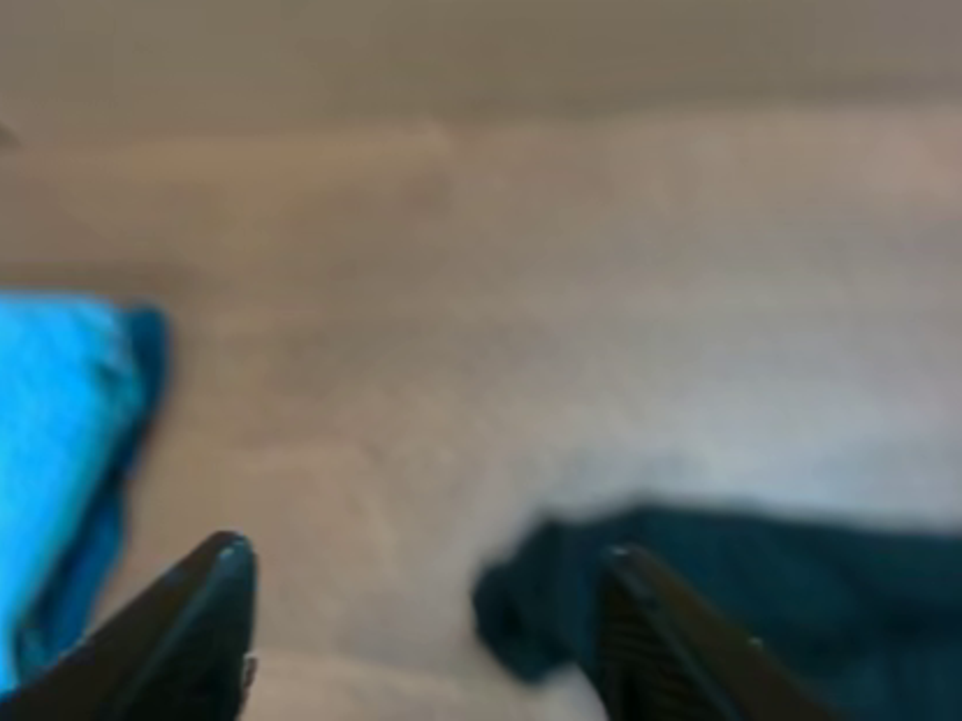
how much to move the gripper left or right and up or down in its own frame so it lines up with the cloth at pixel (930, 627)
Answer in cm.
24.2cm right; 22.7cm down
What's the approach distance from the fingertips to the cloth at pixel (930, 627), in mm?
186mm
